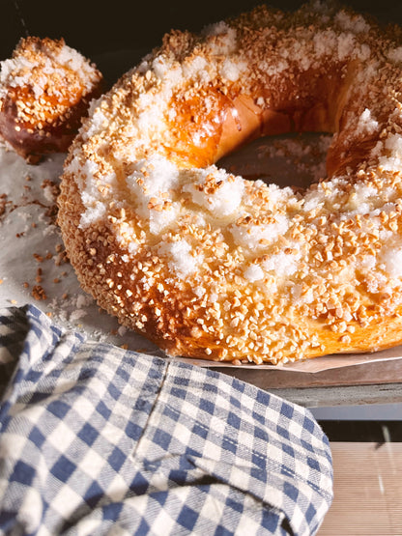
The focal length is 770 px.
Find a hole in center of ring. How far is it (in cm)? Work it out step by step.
Pixel: (282, 159)
Edges: (216, 164), (326, 156)
Size in the image = sqrt((326 - 216)**2 + (164 - 156)**2) = 110 px
Physical size ~ 8.0 cm
Depth = focal length * physical size / size in the image = 770 * 8.0 / 110 = 56.0 cm
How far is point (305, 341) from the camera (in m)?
0.453
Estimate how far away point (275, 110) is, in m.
0.552
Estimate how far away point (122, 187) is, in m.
0.484
